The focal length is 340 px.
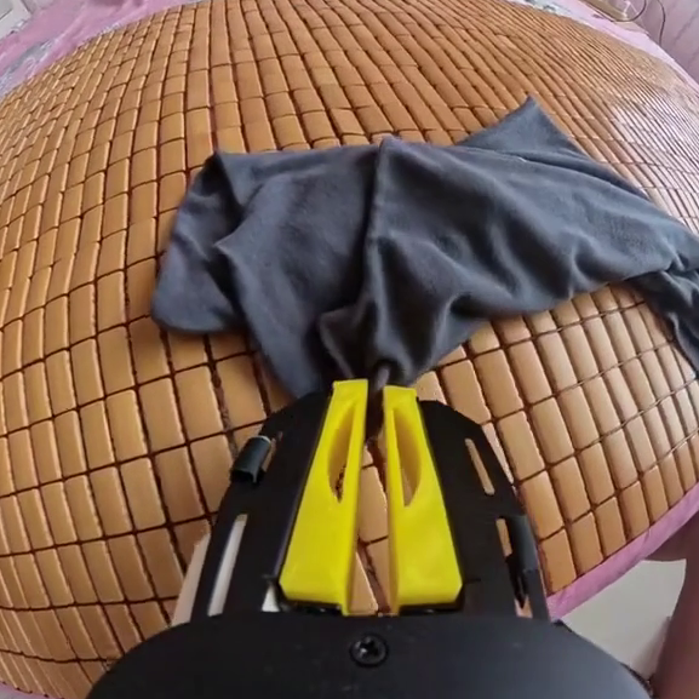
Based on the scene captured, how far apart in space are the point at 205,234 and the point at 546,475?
29.0 cm

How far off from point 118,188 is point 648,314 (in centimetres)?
49.2

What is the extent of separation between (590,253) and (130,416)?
36.2 cm

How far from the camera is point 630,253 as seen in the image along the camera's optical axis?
242 mm

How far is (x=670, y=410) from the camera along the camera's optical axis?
21.0cm

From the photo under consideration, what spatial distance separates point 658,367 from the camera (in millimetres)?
221

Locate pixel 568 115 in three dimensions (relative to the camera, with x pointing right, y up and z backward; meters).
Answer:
(0.277, 0.319, -0.332)

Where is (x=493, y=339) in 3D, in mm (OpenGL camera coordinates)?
(98, 8, -220)

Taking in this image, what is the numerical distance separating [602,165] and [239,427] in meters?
0.466

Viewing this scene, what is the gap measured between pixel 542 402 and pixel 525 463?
0.044m

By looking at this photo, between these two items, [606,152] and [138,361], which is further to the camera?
[606,152]

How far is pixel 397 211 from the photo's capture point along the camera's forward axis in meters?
0.229

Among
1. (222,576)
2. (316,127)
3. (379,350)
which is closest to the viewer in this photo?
(222,576)

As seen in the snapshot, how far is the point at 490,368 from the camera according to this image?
0.699ft

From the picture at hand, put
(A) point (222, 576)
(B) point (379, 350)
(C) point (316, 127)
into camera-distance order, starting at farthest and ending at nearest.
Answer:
(C) point (316, 127) → (B) point (379, 350) → (A) point (222, 576)

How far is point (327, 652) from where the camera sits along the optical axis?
0.135ft

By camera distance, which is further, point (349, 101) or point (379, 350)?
point (349, 101)

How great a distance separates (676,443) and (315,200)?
36.0cm

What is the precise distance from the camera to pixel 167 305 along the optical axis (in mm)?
207

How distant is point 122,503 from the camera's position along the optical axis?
0.178 meters

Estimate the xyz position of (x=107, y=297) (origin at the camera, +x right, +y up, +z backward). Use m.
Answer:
(-0.178, 0.041, -0.217)

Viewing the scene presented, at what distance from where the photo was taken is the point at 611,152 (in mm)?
316
